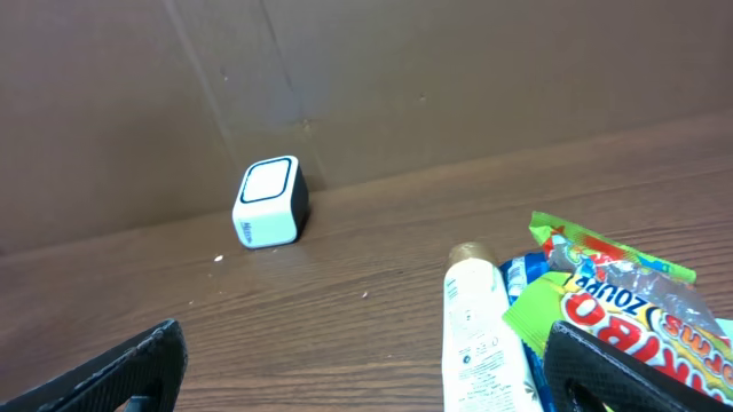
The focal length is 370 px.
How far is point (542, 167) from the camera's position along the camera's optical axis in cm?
51.7

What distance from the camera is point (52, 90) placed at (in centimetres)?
63.1

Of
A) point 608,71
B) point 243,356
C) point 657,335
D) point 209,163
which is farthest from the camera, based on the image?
point 209,163

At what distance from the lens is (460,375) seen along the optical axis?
22.7 centimetres

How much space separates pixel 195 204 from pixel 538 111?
621 mm

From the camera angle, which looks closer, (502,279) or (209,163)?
(502,279)

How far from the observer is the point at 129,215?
74.5 centimetres

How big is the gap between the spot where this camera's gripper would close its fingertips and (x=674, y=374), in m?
0.186

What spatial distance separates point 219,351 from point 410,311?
0.195 meters

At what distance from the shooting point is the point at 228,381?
33.2 centimetres

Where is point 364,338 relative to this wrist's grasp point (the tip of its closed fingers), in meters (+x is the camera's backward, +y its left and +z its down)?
(-0.241, -0.002, 0.086)

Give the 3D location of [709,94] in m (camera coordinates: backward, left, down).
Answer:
(-0.514, -0.483, -0.153)

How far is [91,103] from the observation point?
24.96 inches

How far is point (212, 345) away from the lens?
381mm

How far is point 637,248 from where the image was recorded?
34.0 cm

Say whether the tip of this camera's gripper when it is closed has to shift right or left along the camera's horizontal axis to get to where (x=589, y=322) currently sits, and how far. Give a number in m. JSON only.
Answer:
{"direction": "right", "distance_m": 0.124}

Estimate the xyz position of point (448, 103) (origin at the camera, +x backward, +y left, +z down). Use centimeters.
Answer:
(-56.4, -13.0, -15.3)

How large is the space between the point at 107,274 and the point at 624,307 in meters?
0.683

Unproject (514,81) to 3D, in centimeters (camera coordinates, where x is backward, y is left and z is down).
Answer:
(-53.7, -22.0, -17.8)

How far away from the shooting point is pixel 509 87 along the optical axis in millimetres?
542

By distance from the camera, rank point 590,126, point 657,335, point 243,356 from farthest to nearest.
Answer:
1. point 590,126
2. point 243,356
3. point 657,335

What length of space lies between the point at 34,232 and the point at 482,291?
0.959m

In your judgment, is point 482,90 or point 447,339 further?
point 482,90

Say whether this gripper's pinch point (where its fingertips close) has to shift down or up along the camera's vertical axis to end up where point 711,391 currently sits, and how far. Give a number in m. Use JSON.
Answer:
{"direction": "down", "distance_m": 0.057}

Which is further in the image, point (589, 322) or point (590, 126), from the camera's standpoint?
point (590, 126)

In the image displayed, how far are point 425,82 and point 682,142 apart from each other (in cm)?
34.5

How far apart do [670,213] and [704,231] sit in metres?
0.037
